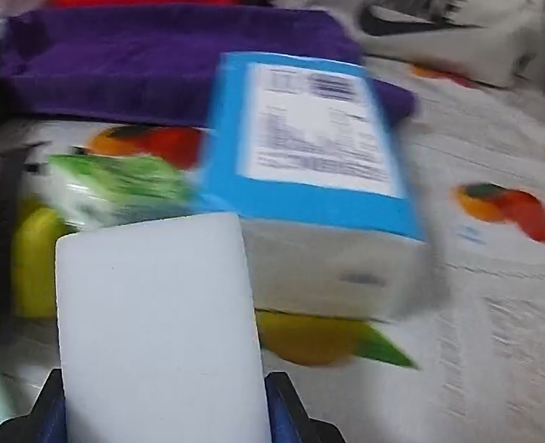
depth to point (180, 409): 10 cm
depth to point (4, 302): 15 cm
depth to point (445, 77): 45 cm
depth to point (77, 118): 31 cm
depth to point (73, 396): 9 cm
